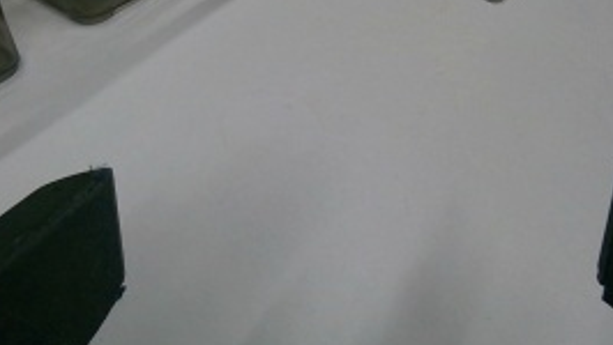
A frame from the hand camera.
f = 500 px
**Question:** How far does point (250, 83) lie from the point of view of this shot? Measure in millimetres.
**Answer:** 202 millimetres

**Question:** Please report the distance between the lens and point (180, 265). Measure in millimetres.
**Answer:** 150 millimetres

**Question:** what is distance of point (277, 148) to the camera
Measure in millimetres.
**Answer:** 182 millimetres

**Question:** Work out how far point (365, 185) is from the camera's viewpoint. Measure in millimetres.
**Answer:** 176 millimetres

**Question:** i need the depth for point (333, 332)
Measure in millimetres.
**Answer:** 143 millimetres

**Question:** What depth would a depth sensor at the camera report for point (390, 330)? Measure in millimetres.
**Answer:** 145 millimetres

